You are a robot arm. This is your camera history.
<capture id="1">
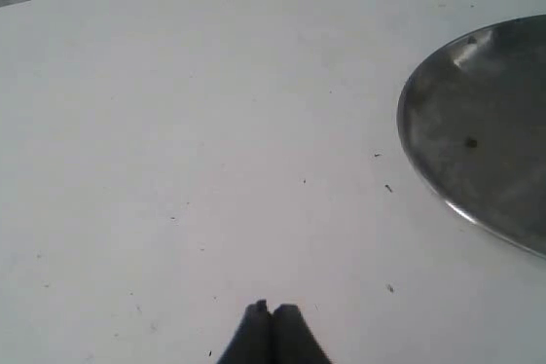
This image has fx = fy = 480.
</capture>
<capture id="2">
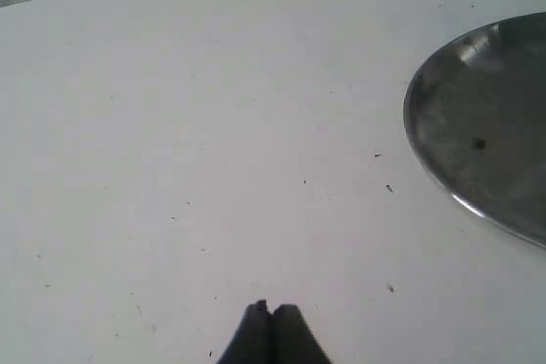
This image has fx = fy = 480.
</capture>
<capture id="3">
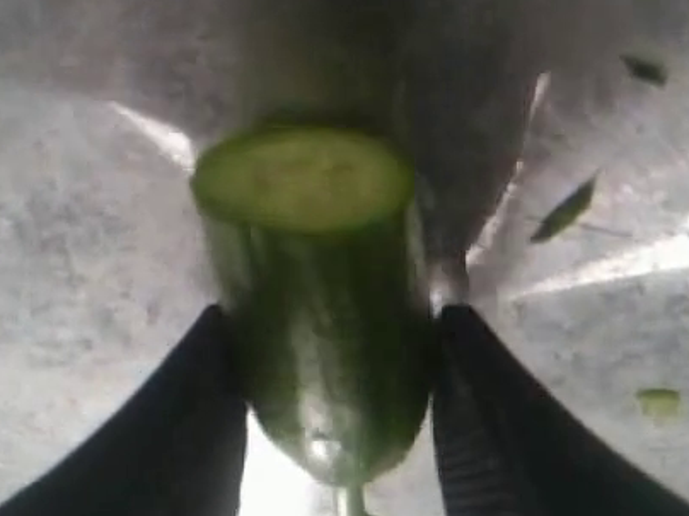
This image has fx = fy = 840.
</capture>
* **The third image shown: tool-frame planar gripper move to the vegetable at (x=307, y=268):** 0.4 cm left, then 2.6 cm up.
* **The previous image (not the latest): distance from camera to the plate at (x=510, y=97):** 33.2 cm.
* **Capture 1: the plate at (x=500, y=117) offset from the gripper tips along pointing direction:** 22.2 cm.
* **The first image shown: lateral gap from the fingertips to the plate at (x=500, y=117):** 15.5 cm right.
